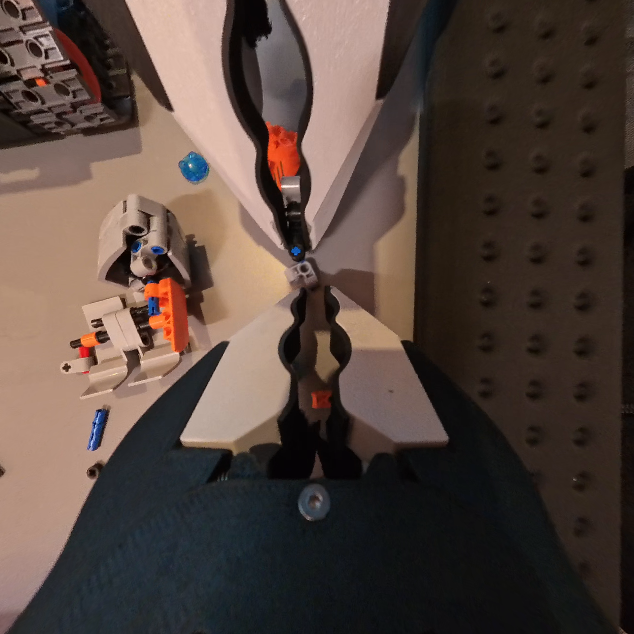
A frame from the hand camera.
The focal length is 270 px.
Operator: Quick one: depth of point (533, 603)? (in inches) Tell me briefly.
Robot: Estimated at 1.5 inches.
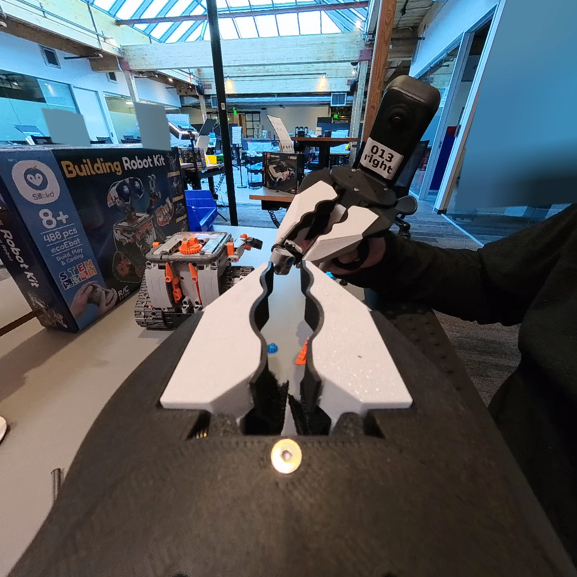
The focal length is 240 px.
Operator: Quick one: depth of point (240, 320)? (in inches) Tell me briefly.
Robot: Estimated at 3.5 inches.
